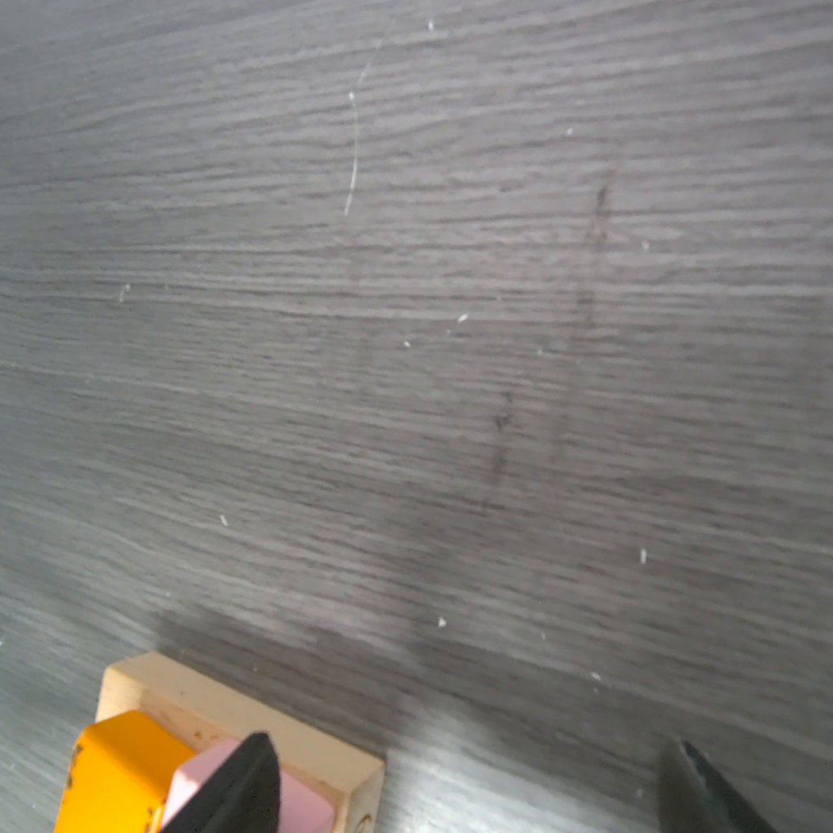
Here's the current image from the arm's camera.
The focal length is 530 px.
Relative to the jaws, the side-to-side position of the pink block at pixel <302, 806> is 26 mm to the left.
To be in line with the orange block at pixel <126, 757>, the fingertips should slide 71 mm to the left.
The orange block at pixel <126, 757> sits 113 mm from the camera.
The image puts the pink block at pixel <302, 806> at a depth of 86 mm.
